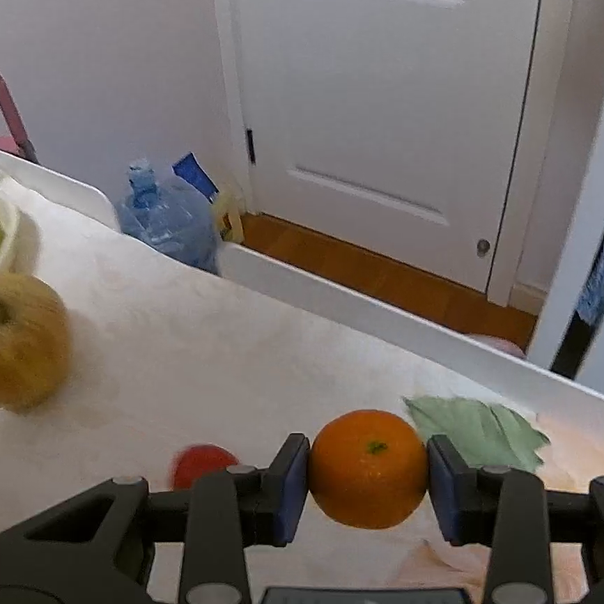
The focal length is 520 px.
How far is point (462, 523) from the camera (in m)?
0.10
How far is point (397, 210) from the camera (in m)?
1.35
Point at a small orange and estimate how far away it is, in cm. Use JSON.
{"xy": [367, 466], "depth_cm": 12.5}
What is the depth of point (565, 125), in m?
0.96
